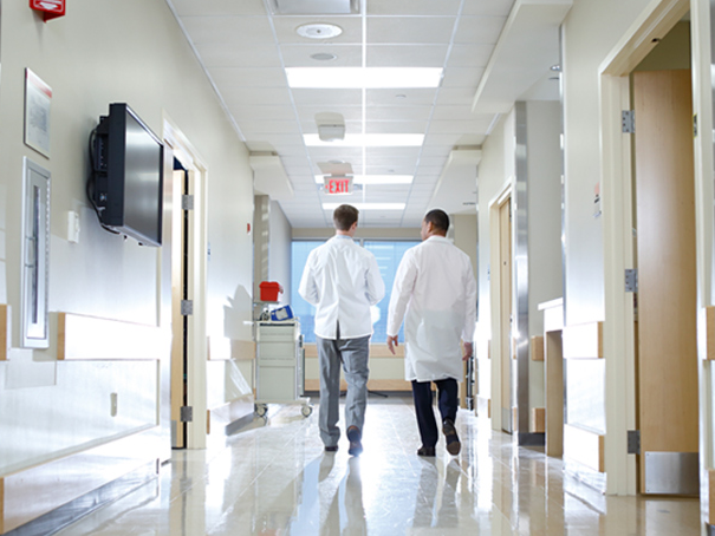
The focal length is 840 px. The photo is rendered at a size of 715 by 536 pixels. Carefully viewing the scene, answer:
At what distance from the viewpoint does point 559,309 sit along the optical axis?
5.24 m

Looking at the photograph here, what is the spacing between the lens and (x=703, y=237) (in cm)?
272

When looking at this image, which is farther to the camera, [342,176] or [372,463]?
[342,176]

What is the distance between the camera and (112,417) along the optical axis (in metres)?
3.83

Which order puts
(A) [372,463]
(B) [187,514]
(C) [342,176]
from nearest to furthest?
(B) [187,514] < (A) [372,463] < (C) [342,176]

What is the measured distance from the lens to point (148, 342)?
4472 mm

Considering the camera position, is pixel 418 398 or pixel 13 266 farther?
pixel 418 398

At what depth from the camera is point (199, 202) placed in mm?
6185

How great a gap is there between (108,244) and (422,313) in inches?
80.9

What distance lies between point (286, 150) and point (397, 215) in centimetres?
472

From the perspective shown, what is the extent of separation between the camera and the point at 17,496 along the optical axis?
8.81ft

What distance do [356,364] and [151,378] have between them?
1335 millimetres

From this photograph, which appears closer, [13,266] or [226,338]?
[13,266]

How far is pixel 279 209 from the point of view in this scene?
1246 cm

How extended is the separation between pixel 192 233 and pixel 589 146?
3.03m

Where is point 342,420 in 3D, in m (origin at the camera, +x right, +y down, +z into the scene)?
(-0.14, 1.46, 8.00)

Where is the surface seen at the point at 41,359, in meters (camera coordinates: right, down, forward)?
(-1.10, 0.32, 2.95)

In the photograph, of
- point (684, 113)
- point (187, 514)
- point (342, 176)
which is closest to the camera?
point (187, 514)

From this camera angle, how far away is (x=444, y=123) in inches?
303

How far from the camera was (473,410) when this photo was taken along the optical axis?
9.79 m

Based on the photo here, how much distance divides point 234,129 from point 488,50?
115 inches

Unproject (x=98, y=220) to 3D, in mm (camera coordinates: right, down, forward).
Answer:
(-1115, -207, 3643)

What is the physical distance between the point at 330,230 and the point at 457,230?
2.77 m
